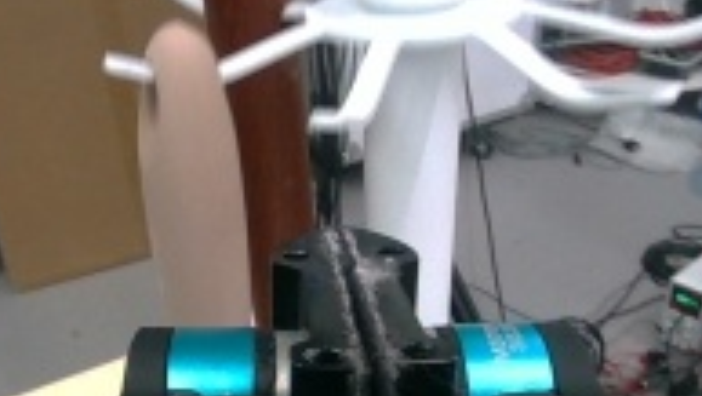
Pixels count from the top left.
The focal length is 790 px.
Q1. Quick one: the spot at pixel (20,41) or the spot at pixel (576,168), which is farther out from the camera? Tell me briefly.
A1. the spot at pixel (576,168)

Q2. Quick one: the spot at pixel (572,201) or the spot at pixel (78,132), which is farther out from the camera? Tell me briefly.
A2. the spot at pixel (572,201)

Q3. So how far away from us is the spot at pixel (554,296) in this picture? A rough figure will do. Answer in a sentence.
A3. It's about 6 ft away.

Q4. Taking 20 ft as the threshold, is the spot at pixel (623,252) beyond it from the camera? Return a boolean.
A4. false

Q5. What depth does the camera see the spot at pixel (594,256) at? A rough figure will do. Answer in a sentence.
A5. The camera is 7 ft from the spot at pixel (594,256).

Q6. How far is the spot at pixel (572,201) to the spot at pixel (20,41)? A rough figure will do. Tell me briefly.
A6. About 5 ft.

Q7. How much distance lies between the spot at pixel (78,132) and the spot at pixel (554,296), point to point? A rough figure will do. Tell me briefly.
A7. roughly 4 ft

